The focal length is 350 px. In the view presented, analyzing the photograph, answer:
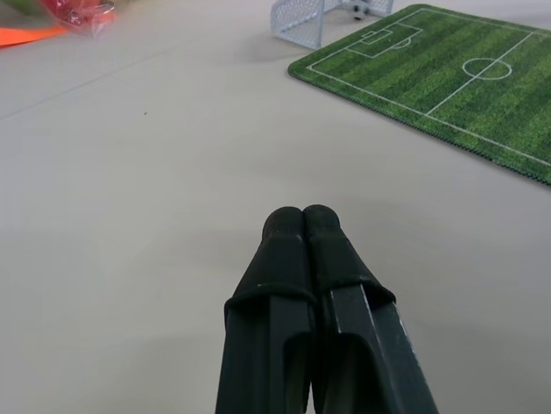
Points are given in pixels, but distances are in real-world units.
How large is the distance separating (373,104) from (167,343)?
189 millimetres

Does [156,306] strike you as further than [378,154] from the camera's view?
No

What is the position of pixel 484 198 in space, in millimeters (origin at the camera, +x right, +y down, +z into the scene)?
(101, -4, 165)

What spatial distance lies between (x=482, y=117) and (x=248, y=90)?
157 millimetres

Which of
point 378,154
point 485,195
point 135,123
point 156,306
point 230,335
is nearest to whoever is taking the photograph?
point 230,335

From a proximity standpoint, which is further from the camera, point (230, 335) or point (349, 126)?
point (349, 126)

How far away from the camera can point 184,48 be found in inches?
12.74

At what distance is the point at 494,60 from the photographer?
0.259 meters

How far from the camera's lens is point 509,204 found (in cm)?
16.1

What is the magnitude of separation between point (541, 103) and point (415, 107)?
0.251ft

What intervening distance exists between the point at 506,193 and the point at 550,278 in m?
0.048

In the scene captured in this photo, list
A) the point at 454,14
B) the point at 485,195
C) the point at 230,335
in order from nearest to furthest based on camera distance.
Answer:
the point at 230,335 < the point at 485,195 < the point at 454,14

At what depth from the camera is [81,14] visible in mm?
390

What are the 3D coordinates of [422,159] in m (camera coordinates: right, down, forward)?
(0.080, -0.026, 0.188)

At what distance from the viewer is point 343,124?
217 mm

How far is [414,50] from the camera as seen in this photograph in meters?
0.281

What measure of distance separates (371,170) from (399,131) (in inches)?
1.64

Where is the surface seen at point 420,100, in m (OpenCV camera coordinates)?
(0.096, -0.071, 0.228)

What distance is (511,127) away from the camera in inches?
7.84

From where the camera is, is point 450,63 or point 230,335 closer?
point 230,335

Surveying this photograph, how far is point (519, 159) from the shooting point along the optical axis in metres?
0.180

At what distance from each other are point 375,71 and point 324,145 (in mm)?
100

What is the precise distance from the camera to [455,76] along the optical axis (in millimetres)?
246
